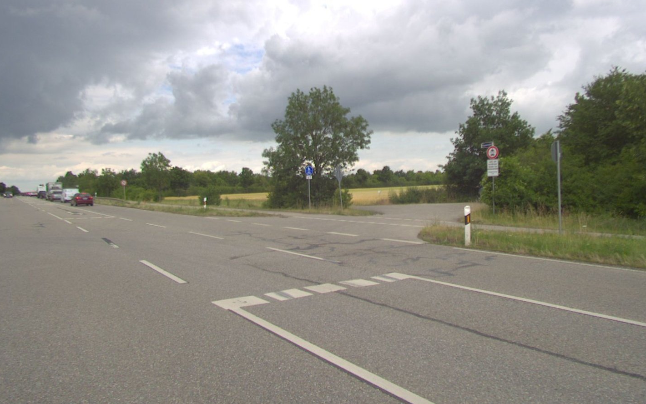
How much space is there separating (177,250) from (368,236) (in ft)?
19.3

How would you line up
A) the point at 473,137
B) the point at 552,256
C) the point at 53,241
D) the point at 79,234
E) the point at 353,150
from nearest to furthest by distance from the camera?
the point at 552,256
the point at 53,241
the point at 79,234
the point at 353,150
the point at 473,137

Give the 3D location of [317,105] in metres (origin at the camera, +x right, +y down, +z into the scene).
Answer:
(-0.41, -6.56, 31.75)

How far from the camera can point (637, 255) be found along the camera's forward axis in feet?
28.5

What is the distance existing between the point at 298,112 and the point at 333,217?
9819mm

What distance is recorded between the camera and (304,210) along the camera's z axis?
30.5 m

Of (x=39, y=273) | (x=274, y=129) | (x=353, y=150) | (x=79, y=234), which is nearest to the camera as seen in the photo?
(x=39, y=273)

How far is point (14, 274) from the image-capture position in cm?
851

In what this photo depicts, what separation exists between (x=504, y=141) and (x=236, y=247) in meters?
31.3

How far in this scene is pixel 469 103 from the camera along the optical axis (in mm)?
39937

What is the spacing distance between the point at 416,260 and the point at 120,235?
37.1 feet

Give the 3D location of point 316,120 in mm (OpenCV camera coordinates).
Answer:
(-427, -5338, 30601)

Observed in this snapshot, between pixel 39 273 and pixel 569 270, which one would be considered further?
pixel 39 273

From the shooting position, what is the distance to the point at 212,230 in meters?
17.7

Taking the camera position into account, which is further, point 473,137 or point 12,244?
point 473,137

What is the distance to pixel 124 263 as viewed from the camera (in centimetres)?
968

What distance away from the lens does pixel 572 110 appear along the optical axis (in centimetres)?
2504

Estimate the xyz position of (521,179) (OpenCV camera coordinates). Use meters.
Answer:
(9.34, -1.01, 21.28)

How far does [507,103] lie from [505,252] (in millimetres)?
32583

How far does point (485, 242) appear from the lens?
38.0 feet

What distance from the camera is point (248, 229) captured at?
1776cm

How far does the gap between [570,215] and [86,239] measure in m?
19.9
